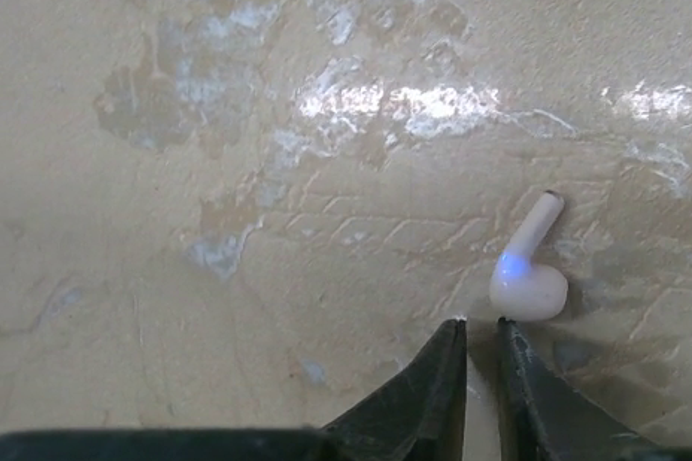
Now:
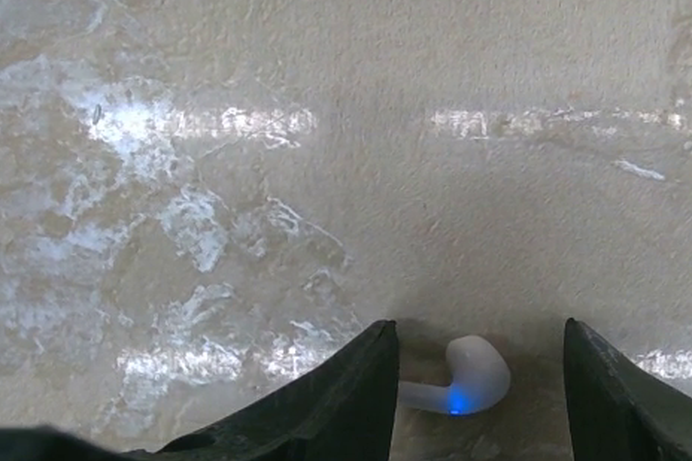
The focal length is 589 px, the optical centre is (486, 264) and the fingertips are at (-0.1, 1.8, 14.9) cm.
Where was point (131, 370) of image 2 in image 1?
[271, 142]
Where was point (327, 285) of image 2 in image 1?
[447, 55]
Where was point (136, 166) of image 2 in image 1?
out of view
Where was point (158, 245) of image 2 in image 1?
[301, 20]
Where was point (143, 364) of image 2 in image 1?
[281, 136]
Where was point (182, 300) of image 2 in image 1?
[317, 73]
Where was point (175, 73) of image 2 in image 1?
out of view
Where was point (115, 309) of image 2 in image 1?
[262, 83]
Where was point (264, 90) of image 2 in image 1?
out of view
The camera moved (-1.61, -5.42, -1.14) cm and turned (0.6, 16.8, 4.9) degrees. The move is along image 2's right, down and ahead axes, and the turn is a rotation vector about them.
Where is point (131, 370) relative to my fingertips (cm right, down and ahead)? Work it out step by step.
Same point in image 1: (271, 142)
Lens distortion: small
With the camera's turn undone = (271, 142) rotated by (-0.6, -16.8, -4.9) degrees = (33, 158)
Disparity in y = 158 − 370 = -212 px
Pixels from centre = 158 − 264 = -106 px
Depth = (focal length × move down − pixels from centre × move ahead) / disparity = (589 × (-5.42) − (-106) × (-1.14)) / (-212) = (-3192.38 − 120.84) / (-212) = -3313.22 / (-212) = 15.6 cm
Right of the camera = (x − centre x) × depth / focal length = (131 − 486) × 15.6 / 589 = -9.4 cm
Down from the camera = (y − centre y) × depth / focal length = (370 − 264) × 15.6 / 589 = 2.8 cm
From the fingertips = (right, down, depth) − fingertips = (-9.4, 2.8, 15.6) − (-0.1, 1.8, 14.9) = (-9.3, 1.0, 0.7) cm
Between the fingers? no
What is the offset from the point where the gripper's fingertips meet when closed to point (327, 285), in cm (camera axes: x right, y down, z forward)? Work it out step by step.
Same point in image 1: (447, 55)
Lens distortion: small
With the camera's turn undone = (447, 55) rotated by (-0.6, -16.8, -4.9) degrees = (246, 60)
Disparity in y = 60 − 285 = -225 px
Pixels from centre = 60 − 264 = -204 px
Depth = (focal length × move down − pixels from centre × move ahead) / disparity = (589 × (-5.42) − (-204) × (-1.14)) / (-225) = (-3192.38 − 232.56) / (-225) = -3424.94 / (-225) = 15.2 cm
Right of the camera = (x − centre x) × depth / focal length = (327 − 486) × 15.2 / 589 = -4.1 cm
Down from the camera = (y − centre y) × depth / focal length = (285 − 264) × 15.2 / 589 = 0.5 cm
From the fingertips = (right, down, depth) − fingertips = (-4.1, 0.5, 15.2) − (-0.1, 1.8, 14.9) = (-4.0, -1.3, 0.3) cm
Between the fingers? maybe
